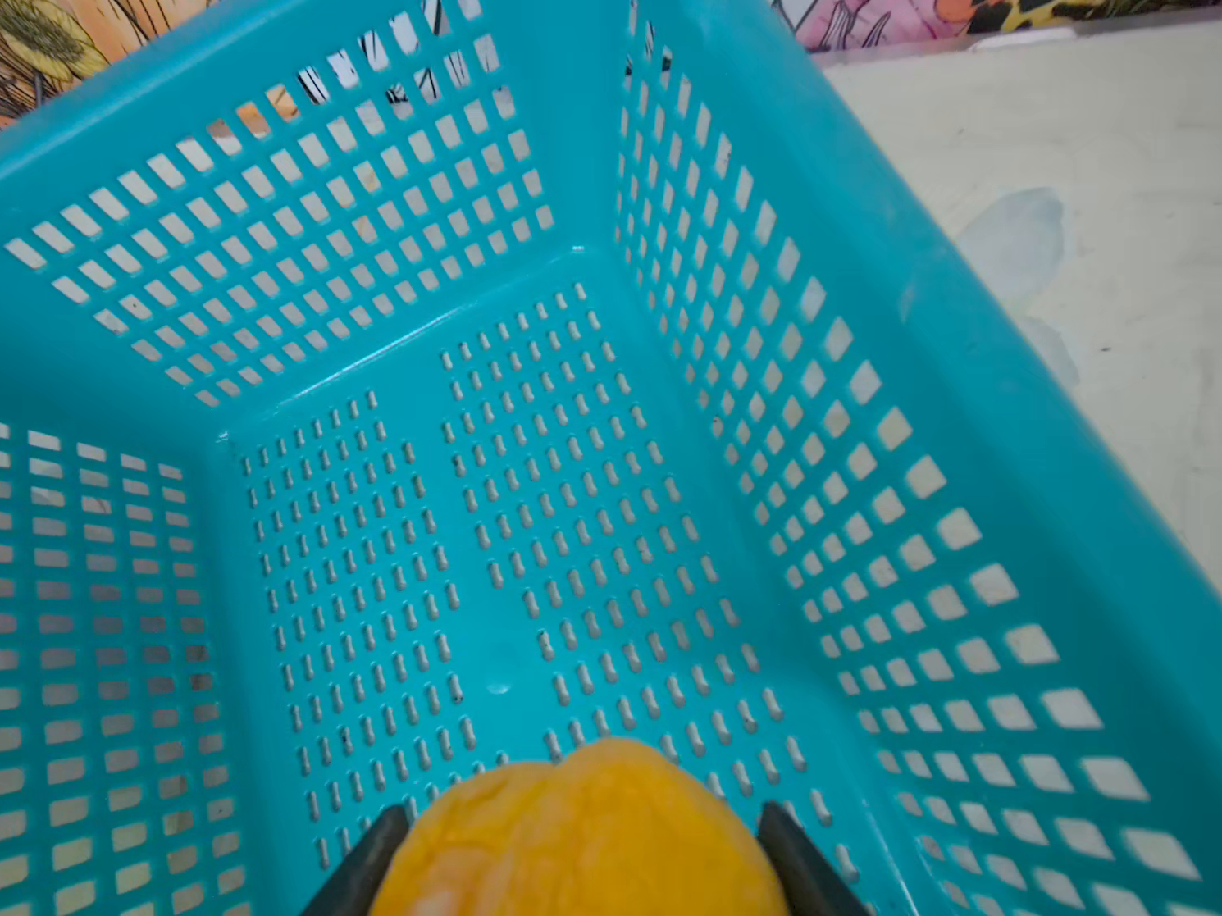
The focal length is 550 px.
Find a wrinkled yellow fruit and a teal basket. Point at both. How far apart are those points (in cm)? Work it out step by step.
Wrinkled yellow fruit: at (629, 886), depth: about 6.6 cm
Teal basket: at (432, 398), depth: about 23.1 cm
Offset in the image plane: about 11.3 cm
Depth offset = 23.1 - 6.6 = 16.5 cm
Straight-line distance = sqrt(offset in the image plane^2 + depth offset^2) = sqrt(11.3^2 + 16.5^2) = 20.0 cm
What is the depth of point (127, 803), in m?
0.17
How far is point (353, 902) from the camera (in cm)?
6.7
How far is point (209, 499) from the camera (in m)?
0.23
